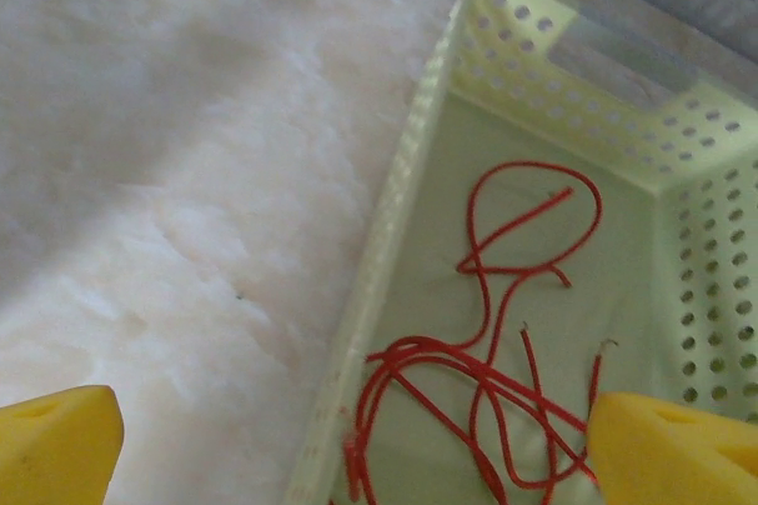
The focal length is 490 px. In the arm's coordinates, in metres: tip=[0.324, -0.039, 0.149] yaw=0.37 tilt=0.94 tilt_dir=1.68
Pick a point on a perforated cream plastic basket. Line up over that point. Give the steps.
Perforated cream plastic basket: pixel (664, 275)
Where the gripper would land: (246, 442)
Gap right in the picture ≈ 0.252 m
Gap up in the picture ≈ 0.103 m
Picture right, in the arm's axes = (cos(yaw), sin(yaw)) = (cos(0.37), sin(0.37)) = (0.932, 0.362)
Picture up, in the arm's axes = (-sin(yaw), cos(yaw)) = (-0.362, 0.932)
Move = gap right × picture right + gap up × picture up = 0.252 × (0.932, 0.362) + 0.103 × (-0.362, 0.932) = (0.198, 0.187) m
Goal = tip + move = (0.324, -0.039) + (0.198, 0.187) = (0.522, 0.148) m
Distance to move = √(0.198² + 0.187²) = 0.272 m
Lined up before moving (within 0.02 m)? 0.272 ≥ 0.02, so no
